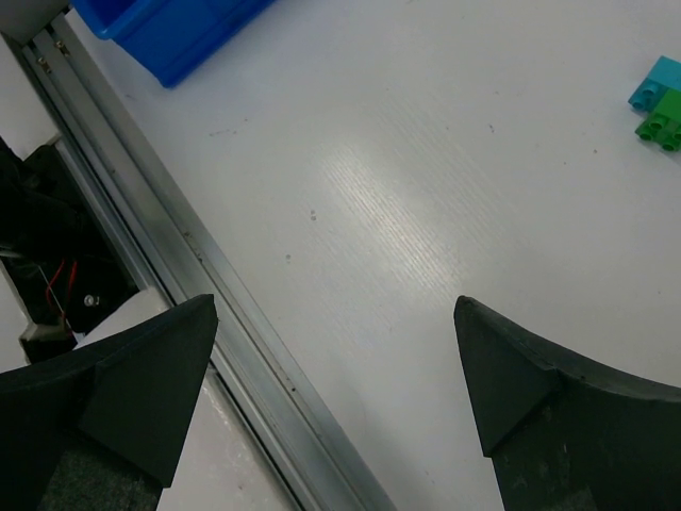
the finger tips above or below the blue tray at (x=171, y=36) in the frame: Below.
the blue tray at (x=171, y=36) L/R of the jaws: Left.
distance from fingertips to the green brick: 27.8 cm.
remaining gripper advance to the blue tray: 30.2 cm.
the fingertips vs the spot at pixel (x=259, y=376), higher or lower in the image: Higher.
